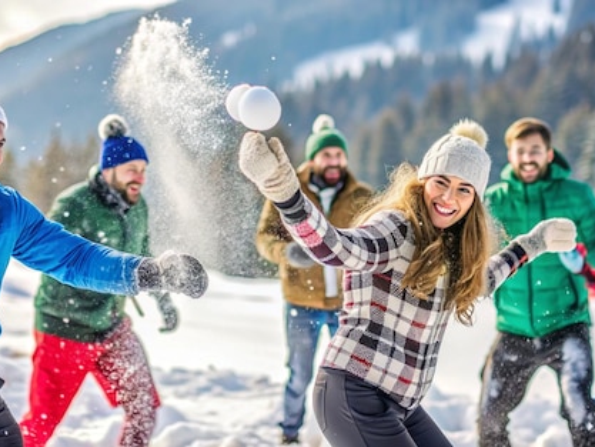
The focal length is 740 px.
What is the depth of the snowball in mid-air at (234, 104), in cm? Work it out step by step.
Edges: (244, 83), (233, 119)
Real span ≈ 14.7 cm
Span in the image = sqrt((244 - 233)^2 + (119 - 83)^2) = 38 px
Distance = focal length * real span / span in the image = 740 * 14.7 / 38 = 286.3 cm
